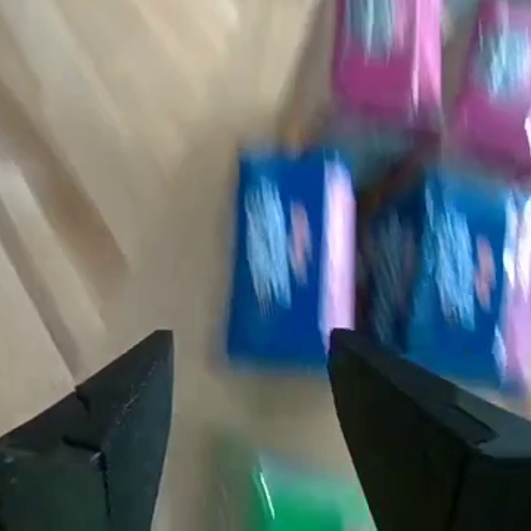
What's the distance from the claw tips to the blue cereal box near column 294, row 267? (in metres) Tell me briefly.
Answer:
roughly 0.055 m
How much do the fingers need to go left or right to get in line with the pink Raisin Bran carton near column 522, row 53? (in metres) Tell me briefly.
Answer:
Around 0.101 m right.
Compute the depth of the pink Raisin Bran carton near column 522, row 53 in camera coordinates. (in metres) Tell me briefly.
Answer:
Its depth is about 0.172 m.
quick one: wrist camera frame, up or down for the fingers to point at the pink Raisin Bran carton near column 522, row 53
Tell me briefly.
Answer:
Head up to aim at the pink Raisin Bran carton near column 522, row 53.
